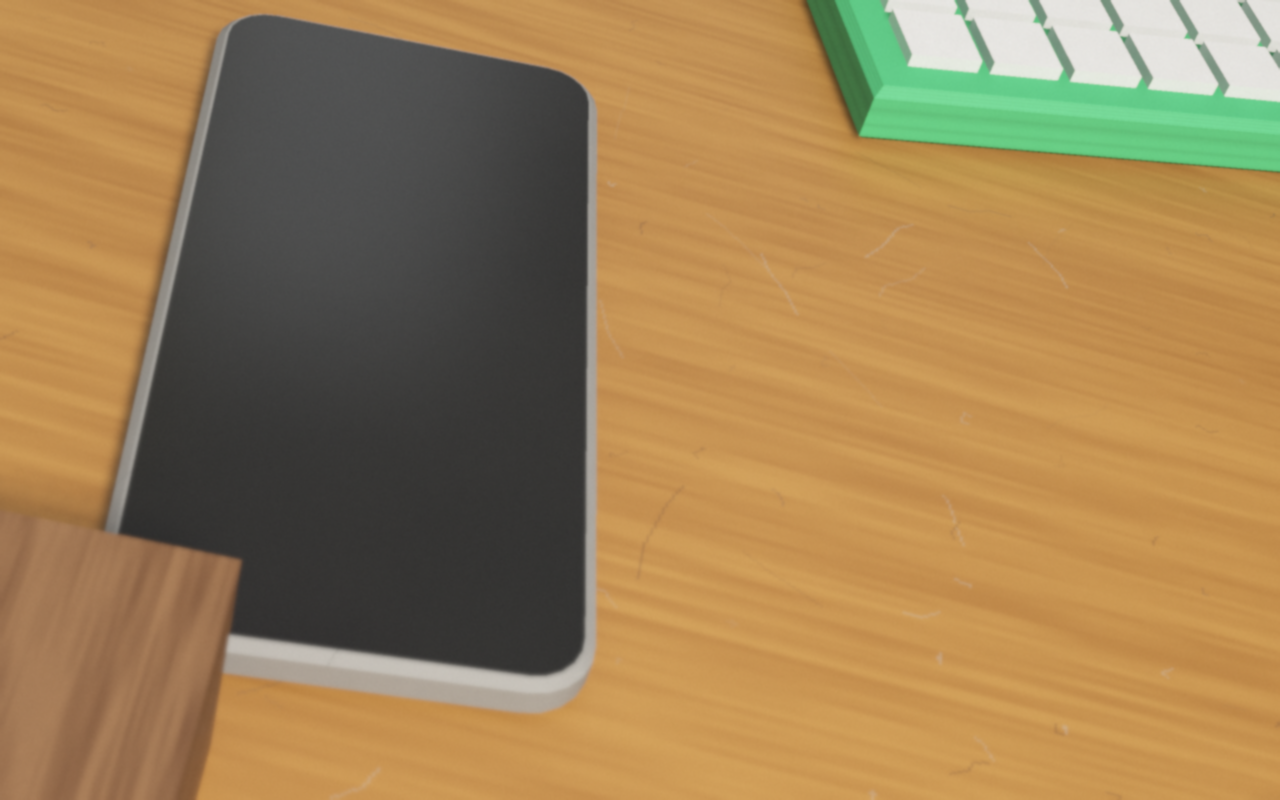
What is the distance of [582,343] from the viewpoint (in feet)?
1.14

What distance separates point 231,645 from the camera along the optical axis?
0.29 m

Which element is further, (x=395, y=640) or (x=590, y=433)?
(x=590, y=433)

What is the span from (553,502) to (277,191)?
81mm

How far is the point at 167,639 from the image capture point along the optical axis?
245mm

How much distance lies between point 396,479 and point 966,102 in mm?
167

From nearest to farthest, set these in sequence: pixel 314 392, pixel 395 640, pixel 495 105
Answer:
pixel 395 640, pixel 314 392, pixel 495 105

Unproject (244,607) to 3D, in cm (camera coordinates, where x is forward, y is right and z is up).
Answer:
(29.2, -5.7, -3.0)

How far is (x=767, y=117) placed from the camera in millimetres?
422

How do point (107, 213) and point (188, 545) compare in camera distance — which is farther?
point (107, 213)

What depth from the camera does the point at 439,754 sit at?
0.29 meters

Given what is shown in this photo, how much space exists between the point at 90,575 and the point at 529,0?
0.706 feet

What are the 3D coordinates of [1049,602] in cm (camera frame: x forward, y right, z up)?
(34.4, 7.0, -3.4)

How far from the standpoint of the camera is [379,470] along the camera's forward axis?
317 millimetres

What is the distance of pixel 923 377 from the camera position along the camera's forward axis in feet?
1.24

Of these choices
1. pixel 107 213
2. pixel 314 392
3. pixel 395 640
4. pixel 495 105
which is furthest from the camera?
pixel 495 105

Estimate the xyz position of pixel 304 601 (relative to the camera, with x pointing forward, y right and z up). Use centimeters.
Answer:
(29.5, -4.9, -2.9)

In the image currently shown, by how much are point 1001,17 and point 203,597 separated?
0.26 m

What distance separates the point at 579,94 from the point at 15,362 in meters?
0.13

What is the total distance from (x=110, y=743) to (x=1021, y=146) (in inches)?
10.32

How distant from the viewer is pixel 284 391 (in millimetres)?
323

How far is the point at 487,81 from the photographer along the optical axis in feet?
1.29
